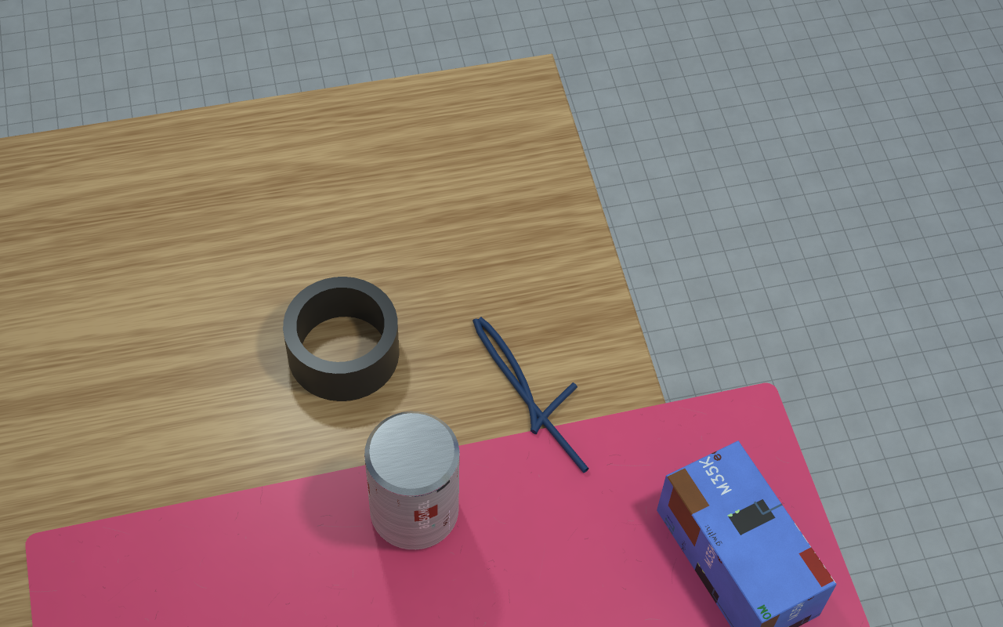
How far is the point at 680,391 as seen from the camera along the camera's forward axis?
220.7 cm

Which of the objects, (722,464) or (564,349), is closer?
(722,464)

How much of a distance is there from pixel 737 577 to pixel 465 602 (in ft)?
0.73

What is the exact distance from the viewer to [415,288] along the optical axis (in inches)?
55.76

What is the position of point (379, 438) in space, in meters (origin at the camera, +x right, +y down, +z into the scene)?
(-0.095, 0.098, 1.208)

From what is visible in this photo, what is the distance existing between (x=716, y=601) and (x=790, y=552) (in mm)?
82

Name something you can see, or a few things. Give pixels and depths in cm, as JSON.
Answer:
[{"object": "can", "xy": [413, 480], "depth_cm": 119.0}, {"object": "box", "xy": [744, 542], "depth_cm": 121.6}]

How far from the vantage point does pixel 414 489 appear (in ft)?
3.89

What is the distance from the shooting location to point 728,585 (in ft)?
3.99

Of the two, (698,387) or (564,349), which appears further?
(698,387)

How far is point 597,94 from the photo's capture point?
8.200ft

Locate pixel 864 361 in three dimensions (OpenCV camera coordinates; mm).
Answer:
(526, 70, 2243)

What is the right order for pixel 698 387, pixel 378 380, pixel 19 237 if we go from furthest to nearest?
pixel 698 387
pixel 19 237
pixel 378 380

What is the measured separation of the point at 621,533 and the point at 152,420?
16.31 inches

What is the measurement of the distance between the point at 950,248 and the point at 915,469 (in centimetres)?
39.1

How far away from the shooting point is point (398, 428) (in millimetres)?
1213

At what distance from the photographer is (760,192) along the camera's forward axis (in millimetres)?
2403

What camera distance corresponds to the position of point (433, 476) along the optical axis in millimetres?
1191
